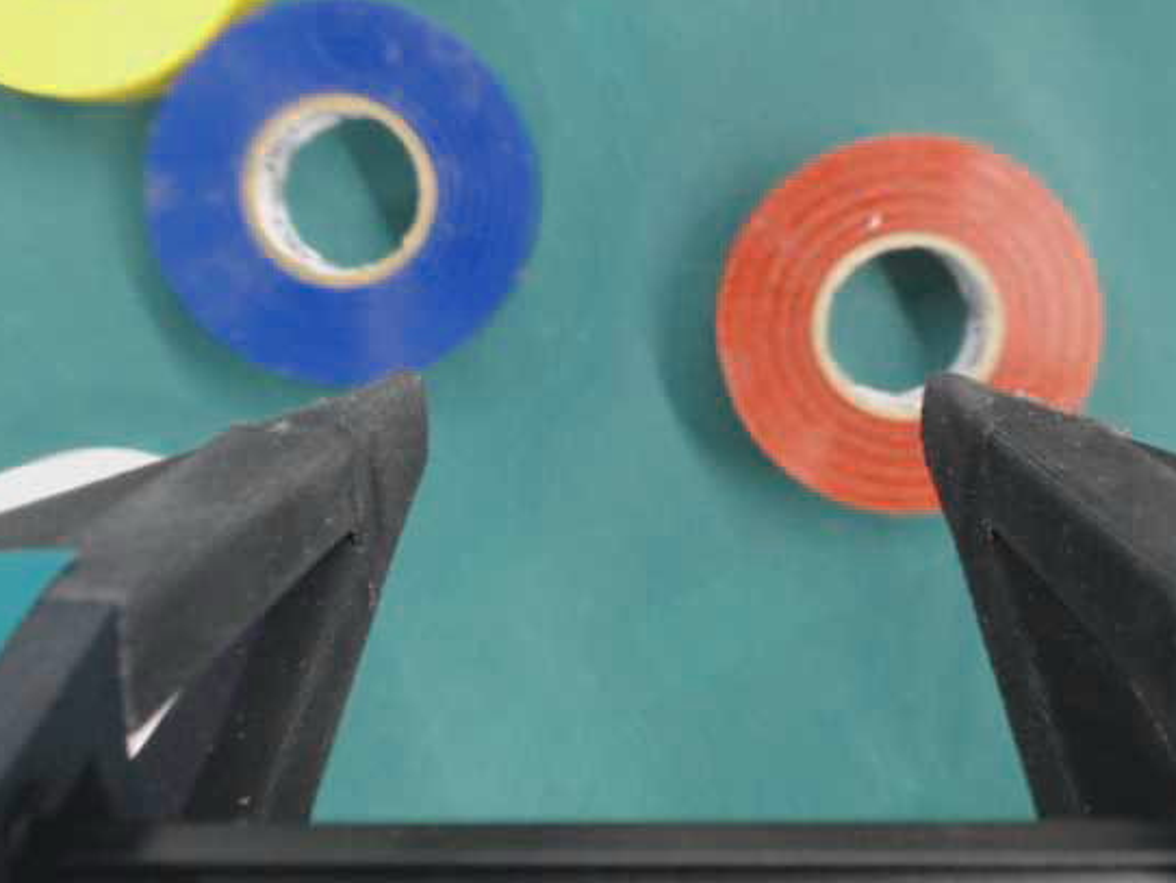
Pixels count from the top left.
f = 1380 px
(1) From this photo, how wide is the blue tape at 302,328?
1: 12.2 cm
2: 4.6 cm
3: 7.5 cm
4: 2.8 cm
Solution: 3
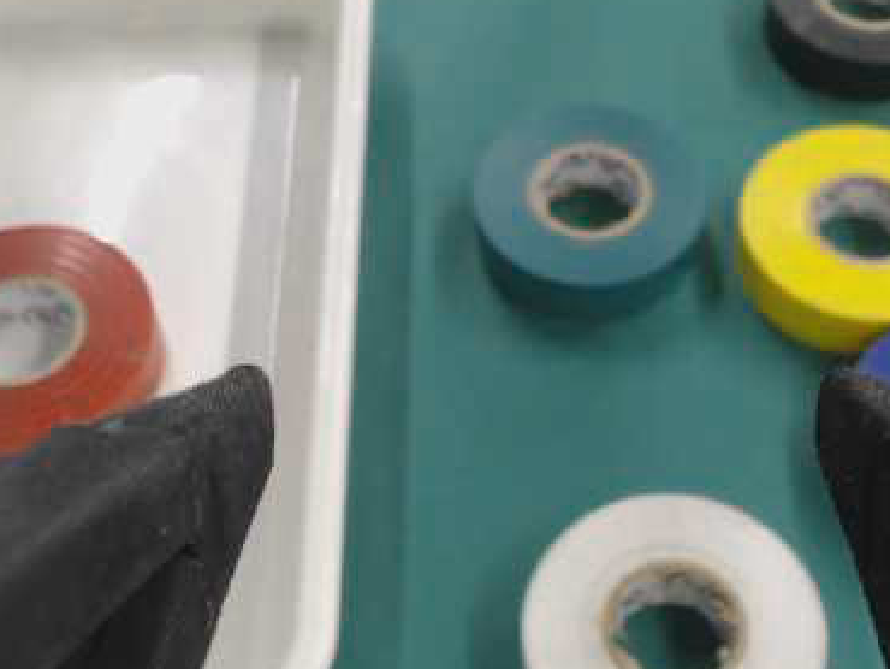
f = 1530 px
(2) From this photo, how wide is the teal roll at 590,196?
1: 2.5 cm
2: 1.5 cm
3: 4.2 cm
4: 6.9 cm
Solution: 4
